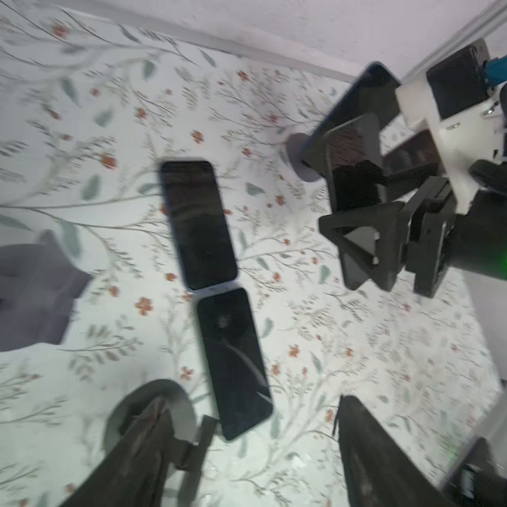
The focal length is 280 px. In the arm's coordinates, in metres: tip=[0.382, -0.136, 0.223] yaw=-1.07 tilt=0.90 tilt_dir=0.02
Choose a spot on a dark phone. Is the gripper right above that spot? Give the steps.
Dark phone: at (371, 94)
Spot straight below the gripper: (139, 370)
Gap right in the picture ~ 0.203 m
Gap up in the picture ~ 0.289 m
Picture right, in the arm's axes = (cos(yaw), sin(yaw)) = (cos(-1.07), sin(-1.07)) = (0.480, -0.877)
Picture up, in the arm's axes = (-sin(yaw), cos(yaw)) = (0.877, 0.480)
Move = gap right * picture right + gap up * picture up = 0.203 * (0.480, -0.877) + 0.289 * (0.877, 0.480) = (0.351, -0.039) m
Target = tip + move = (0.382, -0.136) + (0.351, -0.039) = (0.733, -0.175) m
Distance to move = sqrt(0.351**2 + (-0.039)**2) = 0.353 m
Lined up (within 0.02 m)? 0.353 >= 0.02, so no
